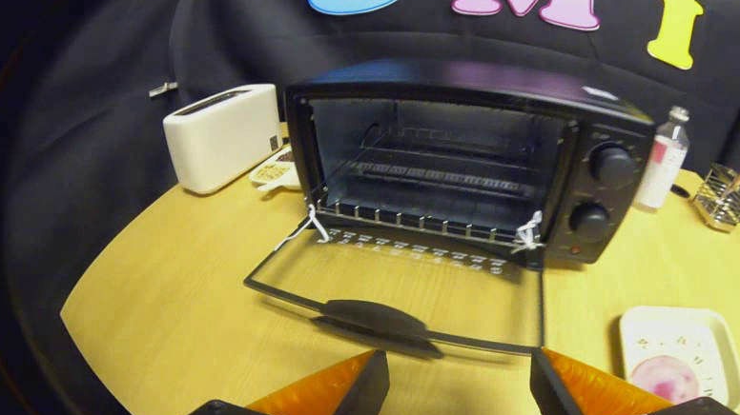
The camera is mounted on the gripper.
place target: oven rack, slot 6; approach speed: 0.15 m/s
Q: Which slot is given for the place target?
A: Slot 6
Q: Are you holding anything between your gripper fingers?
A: No, there is nothing between my gripper fingers.
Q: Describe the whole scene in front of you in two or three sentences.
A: A black toaster oven with its glass door hanging open sits on a light wooden table in front of a dark cloth backdrop. A white toaster is to its left, while a bottle, a metal rack and a white tray holding a pinkish round item are to its right. Orange and black gripper fingers show at the bottom edge, and colourful cut-out letters are partly visible at the top.
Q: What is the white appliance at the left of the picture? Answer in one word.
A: Toaster
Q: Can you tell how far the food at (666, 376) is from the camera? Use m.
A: around 0.138 metres
